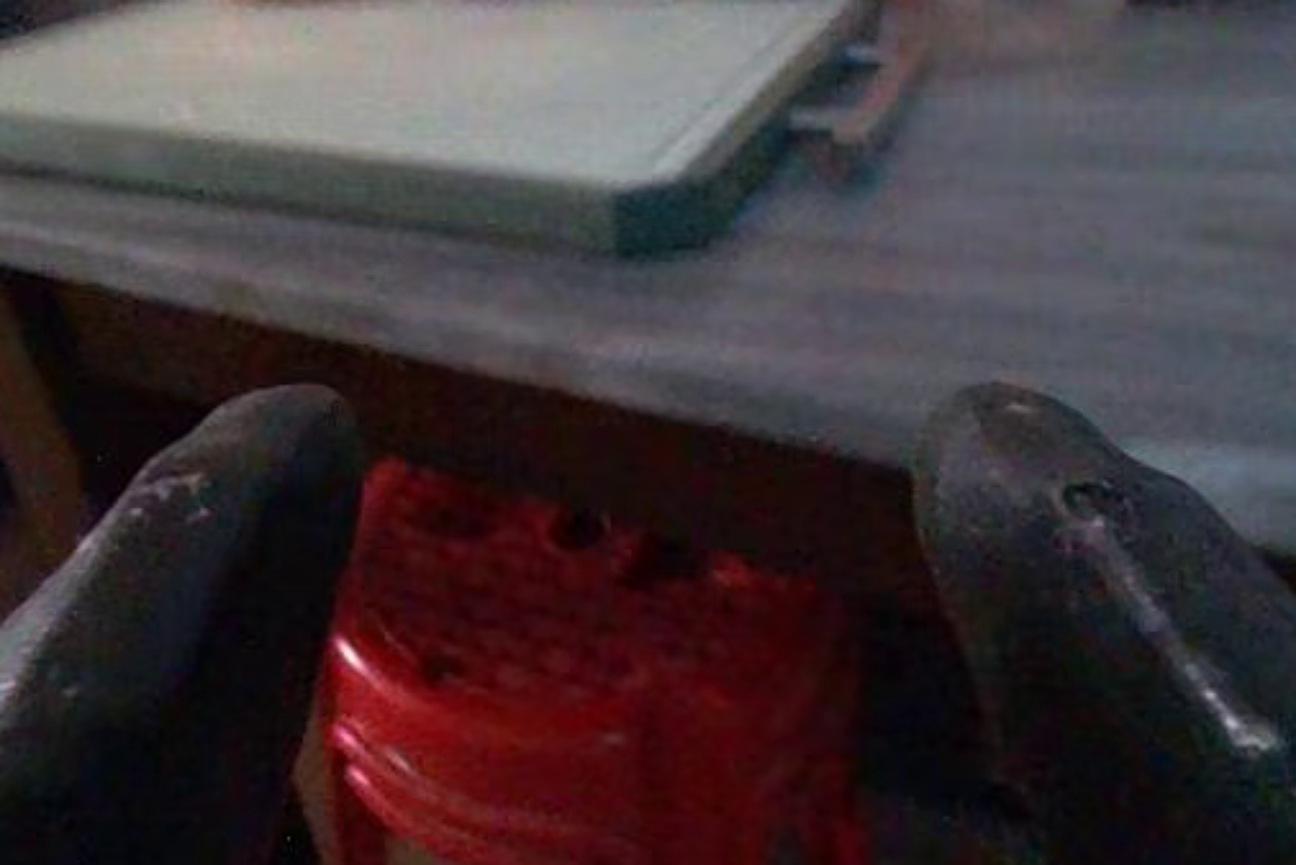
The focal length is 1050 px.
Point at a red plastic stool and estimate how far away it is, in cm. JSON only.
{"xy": [588, 707], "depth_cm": 50.3}
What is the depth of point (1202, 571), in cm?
6.6
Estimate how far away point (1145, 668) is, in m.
0.063
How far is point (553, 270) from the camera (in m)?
0.304
